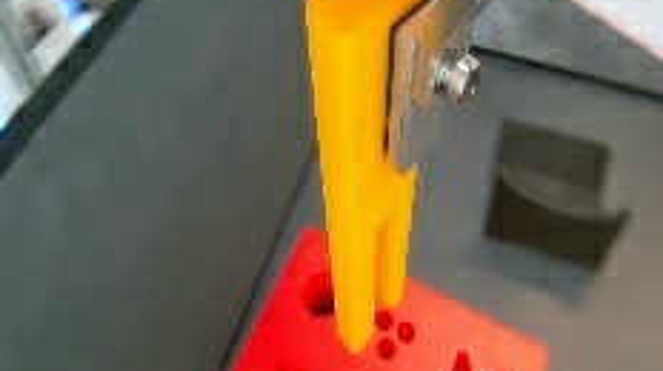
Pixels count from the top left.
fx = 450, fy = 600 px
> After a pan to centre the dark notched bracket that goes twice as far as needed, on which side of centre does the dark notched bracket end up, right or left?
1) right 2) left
2
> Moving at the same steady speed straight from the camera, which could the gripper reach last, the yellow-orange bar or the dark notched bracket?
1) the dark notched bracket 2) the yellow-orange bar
1
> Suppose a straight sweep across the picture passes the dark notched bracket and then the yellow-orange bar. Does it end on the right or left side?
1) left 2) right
1
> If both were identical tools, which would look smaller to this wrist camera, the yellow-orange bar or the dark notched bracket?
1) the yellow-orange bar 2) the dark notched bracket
2
